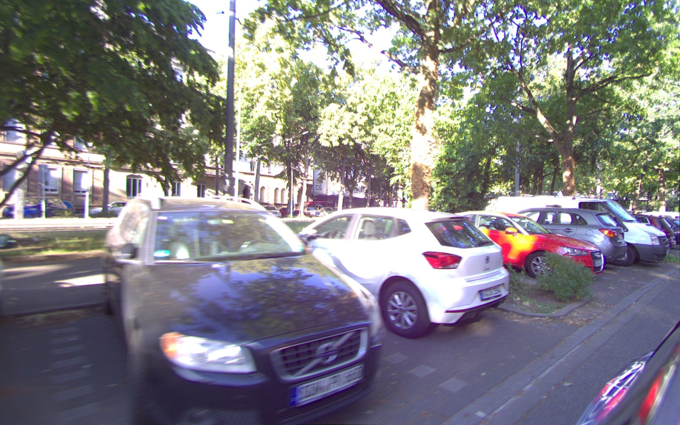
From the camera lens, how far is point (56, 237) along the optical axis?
28.1 ft

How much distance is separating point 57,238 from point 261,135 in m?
20.7

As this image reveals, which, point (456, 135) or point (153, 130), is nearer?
point (153, 130)

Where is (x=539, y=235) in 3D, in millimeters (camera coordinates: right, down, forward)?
(4487, 578, 7741)

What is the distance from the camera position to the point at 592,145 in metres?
23.3

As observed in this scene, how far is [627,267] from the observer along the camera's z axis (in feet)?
31.4

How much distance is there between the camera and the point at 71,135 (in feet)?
32.8

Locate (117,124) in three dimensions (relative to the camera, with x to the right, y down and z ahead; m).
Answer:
(-6.05, -2.23, 9.74)

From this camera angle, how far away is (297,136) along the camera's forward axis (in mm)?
37586

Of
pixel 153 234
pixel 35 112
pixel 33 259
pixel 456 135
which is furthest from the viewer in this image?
pixel 456 135

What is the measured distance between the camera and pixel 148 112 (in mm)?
6663

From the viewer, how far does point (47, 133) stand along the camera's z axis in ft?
27.2

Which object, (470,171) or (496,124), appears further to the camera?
(470,171)

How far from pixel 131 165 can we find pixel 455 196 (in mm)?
23980

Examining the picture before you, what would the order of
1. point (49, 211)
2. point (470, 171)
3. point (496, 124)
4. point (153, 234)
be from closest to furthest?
1. point (153, 234)
2. point (496, 124)
3. point (49, 211)
4. point (470, 171)

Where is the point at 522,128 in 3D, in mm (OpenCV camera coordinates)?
(10143, -4158, 19049)

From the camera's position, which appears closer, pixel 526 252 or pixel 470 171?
pixel 526 252

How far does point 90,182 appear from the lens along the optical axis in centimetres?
3155

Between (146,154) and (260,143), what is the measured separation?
62.2 ft

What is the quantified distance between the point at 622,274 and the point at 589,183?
141 ft

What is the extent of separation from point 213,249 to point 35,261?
609cm

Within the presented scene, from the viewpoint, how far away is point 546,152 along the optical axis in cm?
2505

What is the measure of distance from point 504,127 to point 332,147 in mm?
17712
